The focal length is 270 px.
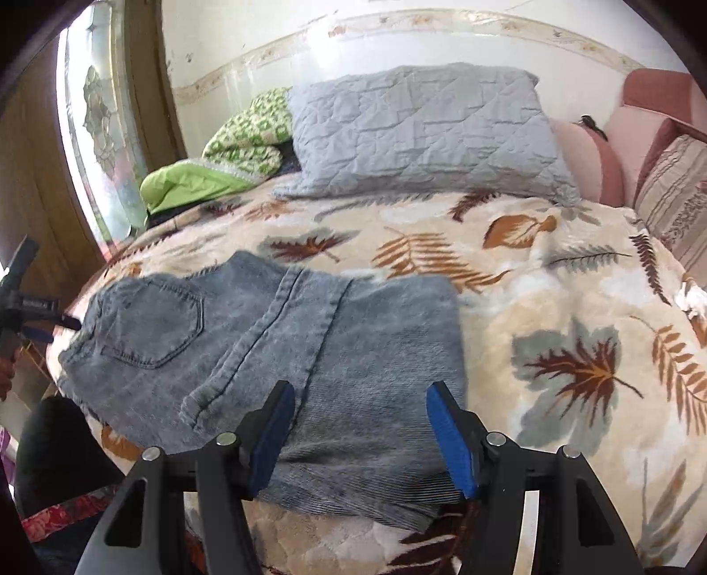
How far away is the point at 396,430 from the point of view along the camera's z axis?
13.3 cm

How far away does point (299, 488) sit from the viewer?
11.0cm

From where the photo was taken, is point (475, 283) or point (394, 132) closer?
point (475, 283)

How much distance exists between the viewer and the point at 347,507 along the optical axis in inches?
4.00

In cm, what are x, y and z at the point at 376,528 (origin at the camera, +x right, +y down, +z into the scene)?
(1.2, 12.9, 10.4)

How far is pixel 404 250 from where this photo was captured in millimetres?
336

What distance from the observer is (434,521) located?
10.0 cm

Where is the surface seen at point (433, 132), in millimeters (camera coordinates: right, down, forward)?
(156, -313, 464)

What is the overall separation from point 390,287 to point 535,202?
428 millimetres

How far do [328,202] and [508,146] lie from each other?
38.0 cm

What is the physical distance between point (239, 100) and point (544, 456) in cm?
135.2

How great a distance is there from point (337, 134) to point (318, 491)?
602 mm

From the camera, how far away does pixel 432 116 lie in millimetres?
468

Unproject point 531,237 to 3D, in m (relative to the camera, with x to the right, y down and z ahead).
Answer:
(0.260, -0.079, 0.336)

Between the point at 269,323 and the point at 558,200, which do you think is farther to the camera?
the point at 558,200

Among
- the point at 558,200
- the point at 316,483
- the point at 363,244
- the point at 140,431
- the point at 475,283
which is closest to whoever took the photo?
the point at 316,483

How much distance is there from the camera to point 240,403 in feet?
0.50

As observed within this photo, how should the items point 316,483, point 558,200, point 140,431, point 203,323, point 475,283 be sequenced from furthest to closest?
point 558,200 > point 475,283 > point 203,323 > point 140,431 > point 316,483

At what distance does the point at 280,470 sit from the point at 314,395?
5.1cm

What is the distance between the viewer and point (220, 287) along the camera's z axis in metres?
0.29

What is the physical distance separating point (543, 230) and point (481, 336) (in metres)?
0.26

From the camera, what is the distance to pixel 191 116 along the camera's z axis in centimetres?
98.0

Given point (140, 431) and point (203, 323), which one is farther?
point (203, 323)
